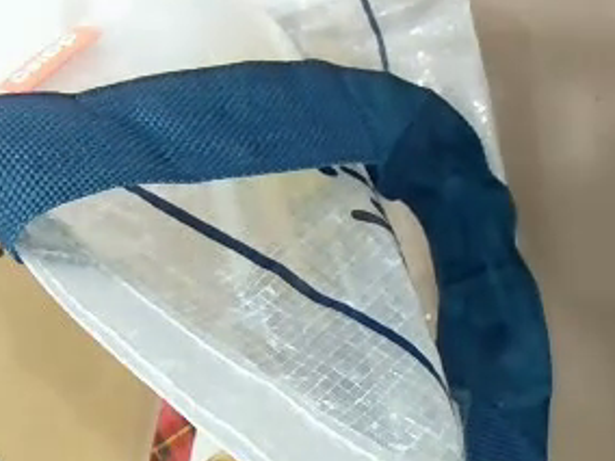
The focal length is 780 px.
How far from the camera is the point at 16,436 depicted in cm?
24.7

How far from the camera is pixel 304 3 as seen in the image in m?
0.290

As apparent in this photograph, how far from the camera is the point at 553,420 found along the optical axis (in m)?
0.317

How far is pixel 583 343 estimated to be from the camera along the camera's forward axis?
0.310 meters

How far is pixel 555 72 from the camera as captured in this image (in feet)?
0.998

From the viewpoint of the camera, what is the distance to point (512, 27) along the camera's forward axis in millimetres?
308
